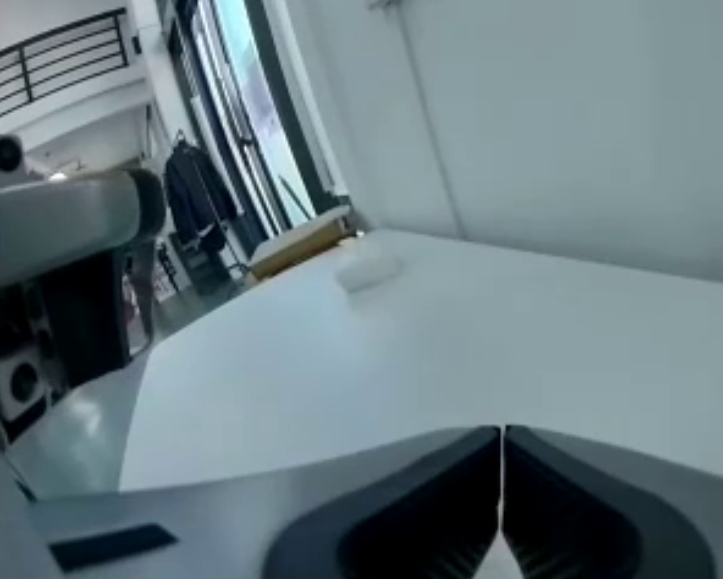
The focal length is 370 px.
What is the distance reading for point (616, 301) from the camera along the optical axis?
316 mm

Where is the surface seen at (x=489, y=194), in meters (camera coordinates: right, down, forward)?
(0.212, -0.164, 0.594)

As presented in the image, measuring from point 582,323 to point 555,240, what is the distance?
0.247m

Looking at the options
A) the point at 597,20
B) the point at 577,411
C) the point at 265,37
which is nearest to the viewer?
the point at 577,411

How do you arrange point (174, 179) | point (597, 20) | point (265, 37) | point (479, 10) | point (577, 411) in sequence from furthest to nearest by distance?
point (174, 179) > point (265, 37) > point (479, 10) > point (597, 20) > point (577, 411)

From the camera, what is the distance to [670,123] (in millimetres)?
285

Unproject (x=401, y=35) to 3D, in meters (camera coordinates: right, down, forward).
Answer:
(0.041, -0.446, 0.579)

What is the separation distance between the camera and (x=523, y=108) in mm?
451

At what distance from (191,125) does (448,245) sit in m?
4.145

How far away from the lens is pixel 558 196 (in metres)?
0.475

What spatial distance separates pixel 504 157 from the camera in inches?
20.74

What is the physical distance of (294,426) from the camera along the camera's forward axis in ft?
1.278

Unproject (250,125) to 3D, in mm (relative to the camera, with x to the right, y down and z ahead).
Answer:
(-786, -1046, 2448)

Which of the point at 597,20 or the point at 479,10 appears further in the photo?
the point at 479,10

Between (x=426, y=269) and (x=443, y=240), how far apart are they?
0.123 m

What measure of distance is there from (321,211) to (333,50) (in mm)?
1245

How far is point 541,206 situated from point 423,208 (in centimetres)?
30.4

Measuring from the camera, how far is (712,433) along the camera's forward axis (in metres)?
0.160

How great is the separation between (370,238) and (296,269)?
18.3 cm

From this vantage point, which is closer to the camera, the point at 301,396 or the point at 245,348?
the point at 301,396

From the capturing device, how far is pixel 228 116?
2.594 m

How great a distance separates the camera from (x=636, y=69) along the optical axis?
0.289 metres

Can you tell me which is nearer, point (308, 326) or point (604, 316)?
point (604, 316)
